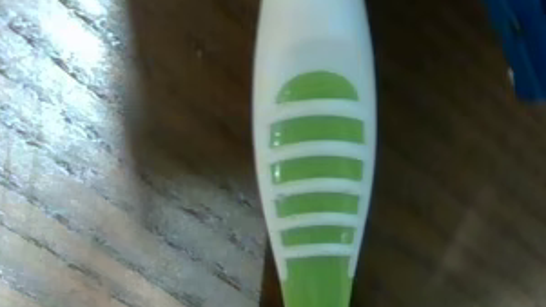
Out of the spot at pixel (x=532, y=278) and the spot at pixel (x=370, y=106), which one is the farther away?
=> The spot at pixel (x=532, y=278).
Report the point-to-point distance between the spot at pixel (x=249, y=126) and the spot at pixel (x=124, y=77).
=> Looks like 1.6 cm.
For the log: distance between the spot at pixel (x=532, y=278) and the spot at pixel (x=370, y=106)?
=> Somewhere around 4.3 cm.
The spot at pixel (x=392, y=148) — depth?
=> About 7.6 cm from the camera.
